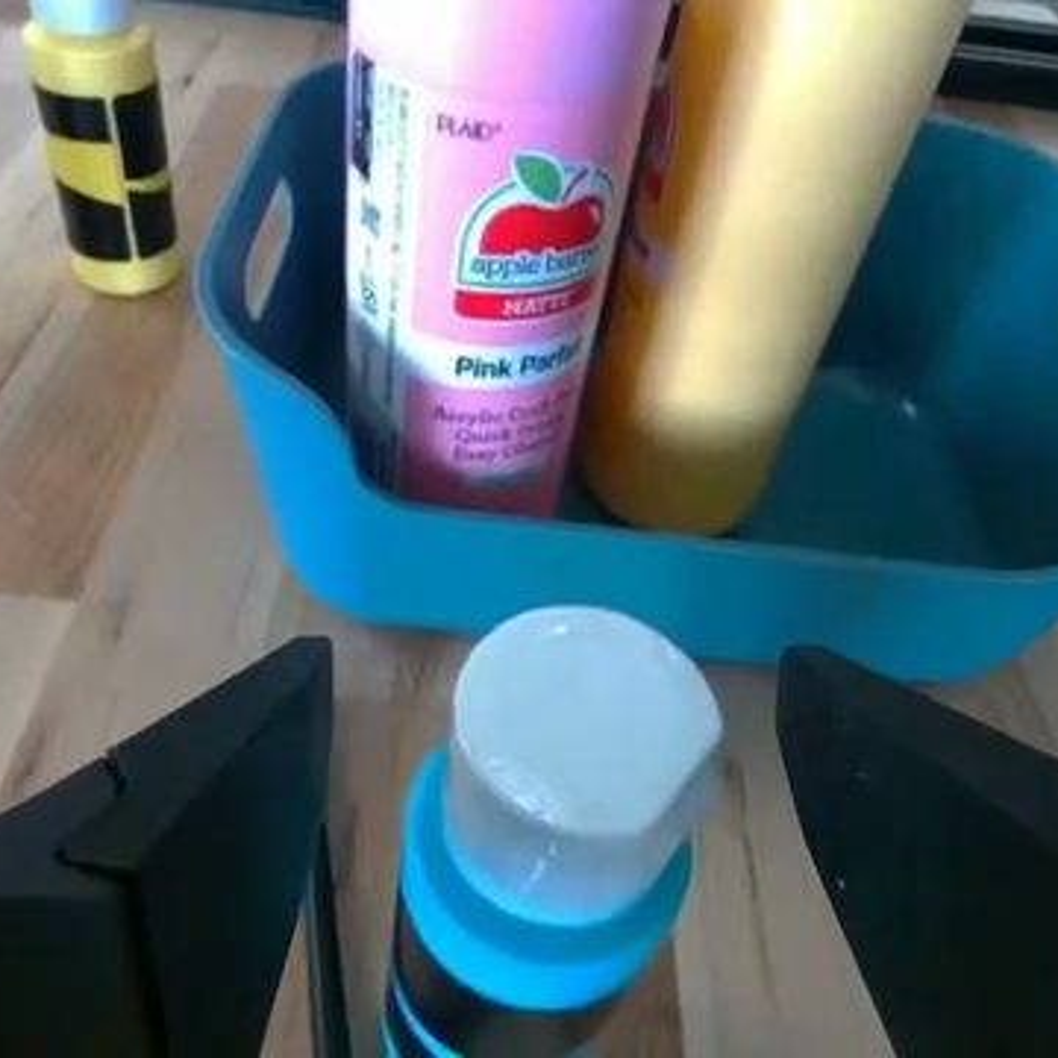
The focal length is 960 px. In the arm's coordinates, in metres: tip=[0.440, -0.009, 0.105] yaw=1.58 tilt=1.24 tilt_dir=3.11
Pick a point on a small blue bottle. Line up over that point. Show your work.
Small blue bottle: at (542, 794)
Going straight down, the gripper lands at: (564, 702)
Gap right in the picture: about -0.005 m
Gap up in the picture: about -0.021 m
Picture right, in the arm's axes = (cos(yaw), sin(yaw)) = (cos(1.58), sin(1.58)) = (-0.009, 1.000)
Picture up, in the arm's axes = (-sin(yaw), cos(yaw)) = (-1.000, -0.009)
Move = gap right * picture right + gap up * picture up = -0.005 * (-0.009, 1.000) + (-0.021) * (-1.000, -0.009) = (0.021, -0.005) m
New position = tip + move = (0.440, -0.009) + (0.021, -0.005) = (0.461, -0.014) m
Distance to move = sqrt(0.021^2 + (-0.005)^2) = 0.022 m
Lined up before moving (within 0.02 m)? 0.022 >= 0.02, so no
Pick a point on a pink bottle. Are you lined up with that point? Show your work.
Pink bottle: at (486, 251)
Going straight down, the gripper lands at: (564, 702)
Gap right in the picture: about -0.010 m
Gap up in the picture: about 0.074 m
Picture right, in the arm's axes = (cos(yaw), sin(yaw)) = (cos(1.58), sin(1.58)) = (-0.009, 1.000)
Picture up, in the arm's axes = (-sin(yaw), cos(yaw)) = (-1.000, -0.009)
Move = gap right * picture right + gap up * picture up = -0.010 * (-0.009, 1.000) + 0.074 * (-1.000, -0.009) = (-0.074, -0.011) m
New position = tip + move = (0.440, -0.009) + (-0.074, -0.011) = (0.366, -0.020) m
Distance to move = sqrt((-0.074)^2 + (-0.011)^2) = 0.075 m
Lined up (within 0.02 m)? 0.075 >= 0.02, so no
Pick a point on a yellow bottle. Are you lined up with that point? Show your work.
Yellow bottle: at (750, 251)
Going straight down, the gripper lands at: (564, 702)
Gap right in the picture: about 0.043 m
Gap up in the picture: about 0.108 m
Picture right, in the arm's axes = (cos(yaw), sin(yaw)) = (cos(1.58), sin(1.58)) = (-0.009, 1.000)
Picture up, in the arm's axes = (-sin(yaw), cos(yaw)) = (-1.000, -0.009)
Move = gap right * picture right + gap up * picture up = 0.043 * (-0.009, 1.000) + 0.108 * (-1.000, -0.009) = (-0.108, 0.042) m
New position = tip + move = (0.440, -0.009) + (-0.108, 0.042) = (0.332, 0.033) m
Distance to move = sqrt((-0.108)^2 + 0.042^2) = 0.116 m
Lined up (within 0.02 m)? 0.116 >= 0.02, so no
